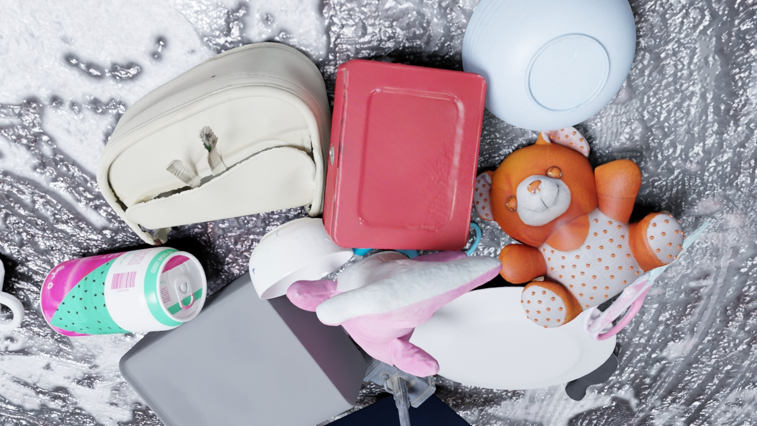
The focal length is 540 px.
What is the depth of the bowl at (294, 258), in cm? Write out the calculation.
Opposite edges: (256, 293), (352, 251)
Physical span across the view ~ 10.6 cm
Span in pixels = sqrt((352 - 256)**2 + (293 - 251)**2) = 105 px
Distance from the camera = focal length * physical span / span in pixels = 540 * 10.6 / 105 = 54.5 cm
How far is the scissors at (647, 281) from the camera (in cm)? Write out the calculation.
Opposite edges: (584, 323), (707, 226)
Physical span across the view ~ 16.5 cm
Span in pixels = sqrt((707 - 584)**2 + (323 - 226)**2) = 157 px
Distance from the camera = focal length * physical span / span in pixels = 540 * 16.5 / 157 = 56.8 cm
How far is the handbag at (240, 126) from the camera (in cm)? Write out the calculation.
Opposite edges: (102, 152), (327, 152)
Physical span across the view ~ 21.1 cm
Span in pixels = 327 - 102 = 225 px
Distance from the camera = focal length * physical span / span in pixels = 540 * 21.1 / 225 = 50.6 cm
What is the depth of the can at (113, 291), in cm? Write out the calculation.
Opposite edges: (41, 303), (207, 283)
Physical span across the view ~ 18.3 cm
Span in pixels = sqrt((207 - 41)**2 + (303 - 283)**2) = 167 px
Distance from the camera = focal length * physical span / span in pixels = 540 * 18.3 / 167 = 59.2 cm
